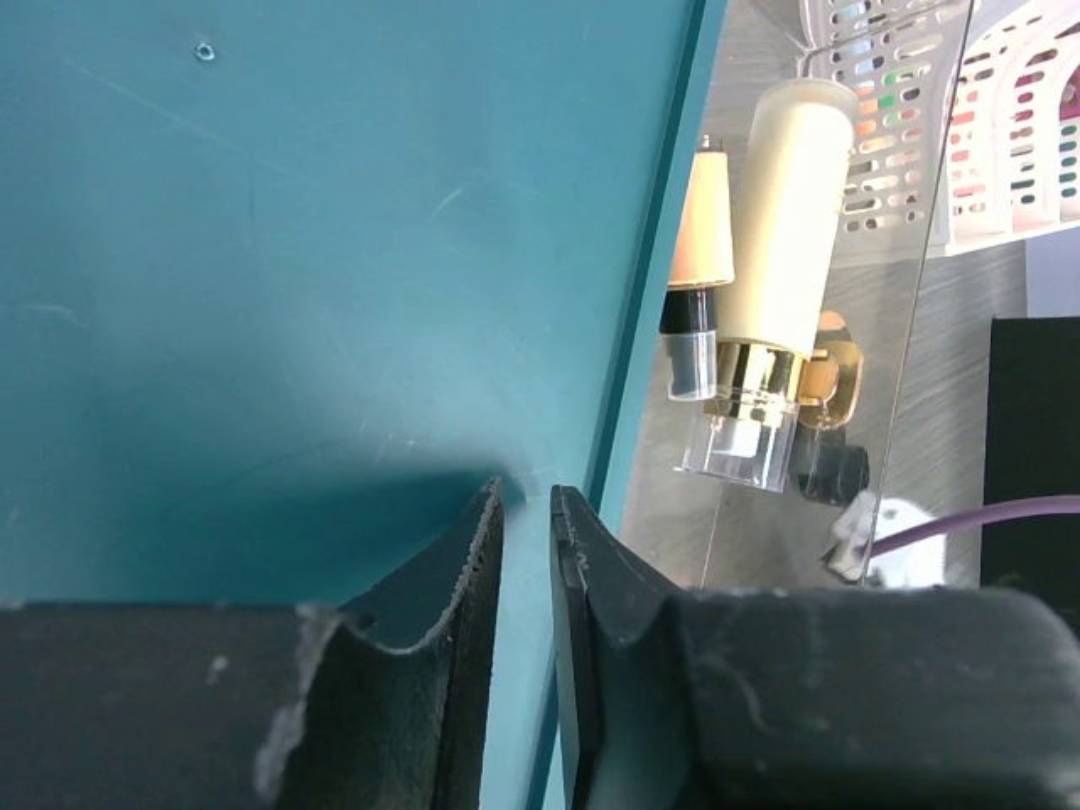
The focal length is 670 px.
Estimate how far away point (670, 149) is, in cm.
17.1
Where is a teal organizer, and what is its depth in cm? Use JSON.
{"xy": [334, 274], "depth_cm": 12.7}
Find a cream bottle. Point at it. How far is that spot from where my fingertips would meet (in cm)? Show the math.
Where the fingertips would meet: pixel (526, 490), depth: about 14.9 cm
Cream bottle: pixel (785, 215), depth: about 26.4 cm
Ahead = object depth - fingertip depth = 26.4 - 14.9 = 11.5 cm
Right of the fingertips: about 10.1 cm
Down from the fingertips: about -9.6 cm
Total distance = sqrt(ahead^2 + right^2 + down^2) = sqrt(11.5^2 + 10.1^2 + (-9.6)^2) = 18.1 cm
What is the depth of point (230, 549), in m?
0.120
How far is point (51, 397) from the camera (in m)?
0.103
